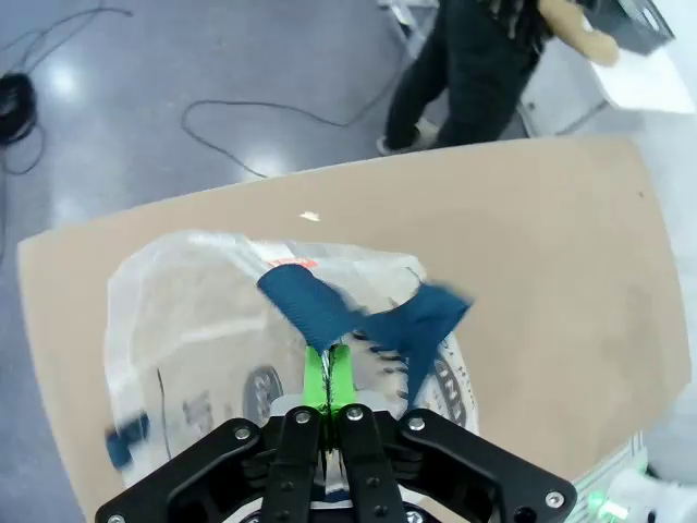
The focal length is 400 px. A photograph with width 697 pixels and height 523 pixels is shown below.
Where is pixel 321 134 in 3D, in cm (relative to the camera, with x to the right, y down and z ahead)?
(-10.4, -52.2, 149.6)

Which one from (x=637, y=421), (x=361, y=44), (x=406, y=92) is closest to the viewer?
(x=637, y=421)

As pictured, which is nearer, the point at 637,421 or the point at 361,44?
the point at 637,421

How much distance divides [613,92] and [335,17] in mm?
1382

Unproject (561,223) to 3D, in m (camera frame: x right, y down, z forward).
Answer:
(0.366, -0.074, 0.608)

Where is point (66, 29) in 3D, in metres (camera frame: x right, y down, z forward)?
(-1.403, -1.183, 1.345)

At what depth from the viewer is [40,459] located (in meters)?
1.063

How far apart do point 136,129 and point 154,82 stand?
23.3 cm

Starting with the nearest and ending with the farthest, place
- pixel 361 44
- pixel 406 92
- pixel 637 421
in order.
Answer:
pixel 637 421
pixel 406 92
pixel 361 44

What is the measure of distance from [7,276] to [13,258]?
7.6 cm

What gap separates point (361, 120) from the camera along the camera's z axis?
1.548m

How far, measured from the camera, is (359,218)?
0.529m

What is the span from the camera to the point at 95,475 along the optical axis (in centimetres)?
39.5

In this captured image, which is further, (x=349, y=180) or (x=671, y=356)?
(x=671, y=356)

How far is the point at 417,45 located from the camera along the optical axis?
164.1cm

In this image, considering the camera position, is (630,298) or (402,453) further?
(630,298)

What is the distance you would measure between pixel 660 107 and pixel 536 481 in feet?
3.611

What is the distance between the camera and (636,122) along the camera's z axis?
3.938 feet

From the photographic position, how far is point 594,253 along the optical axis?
0.616 metres

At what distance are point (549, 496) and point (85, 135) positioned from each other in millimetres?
1761

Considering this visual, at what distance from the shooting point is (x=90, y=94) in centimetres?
132.9

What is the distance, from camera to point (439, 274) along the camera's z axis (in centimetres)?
54.0

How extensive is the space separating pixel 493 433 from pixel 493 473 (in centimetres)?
51.2
